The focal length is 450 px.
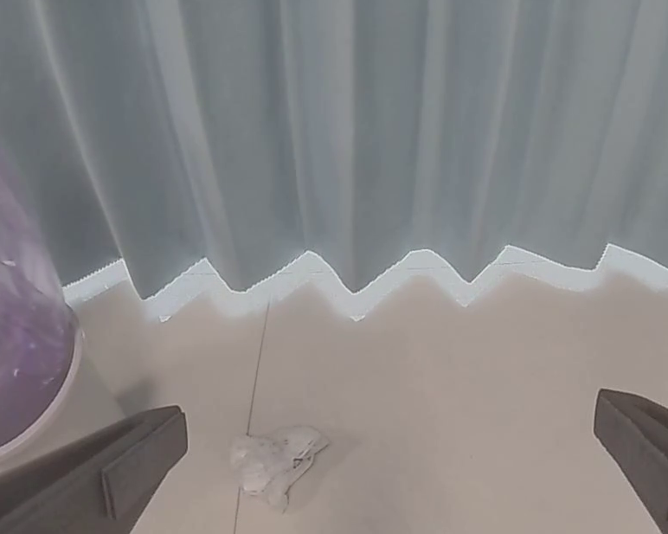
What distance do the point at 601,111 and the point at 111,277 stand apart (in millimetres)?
936

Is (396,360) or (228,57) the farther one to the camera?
(396,360)

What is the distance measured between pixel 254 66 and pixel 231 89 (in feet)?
0.151

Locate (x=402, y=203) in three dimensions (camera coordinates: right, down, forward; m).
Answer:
(0.111, -0.101, 0.720)

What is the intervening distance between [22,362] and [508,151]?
709mm

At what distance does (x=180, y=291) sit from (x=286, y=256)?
0.713 feet

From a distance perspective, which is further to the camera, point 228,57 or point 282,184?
point 282,184

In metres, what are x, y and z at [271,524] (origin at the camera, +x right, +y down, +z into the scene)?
(-0.085, 0.325, 0.544)

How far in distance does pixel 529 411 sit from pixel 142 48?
0.769 meters

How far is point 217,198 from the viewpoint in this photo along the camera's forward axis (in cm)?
65.8

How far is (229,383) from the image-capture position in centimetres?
69.8

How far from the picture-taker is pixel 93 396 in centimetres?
49.1

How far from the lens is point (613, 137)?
0.562 metres

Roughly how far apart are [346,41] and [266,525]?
1.966 ft

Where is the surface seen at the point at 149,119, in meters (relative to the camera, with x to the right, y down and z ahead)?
(-0.291, -0.217, 0.653)

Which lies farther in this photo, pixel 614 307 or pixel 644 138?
pixel 614 307

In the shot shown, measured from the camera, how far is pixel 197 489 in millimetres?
582

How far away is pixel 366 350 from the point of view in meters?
0.721

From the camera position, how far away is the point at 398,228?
2.483ft

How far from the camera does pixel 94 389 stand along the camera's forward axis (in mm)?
493

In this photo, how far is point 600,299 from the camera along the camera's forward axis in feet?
2.365
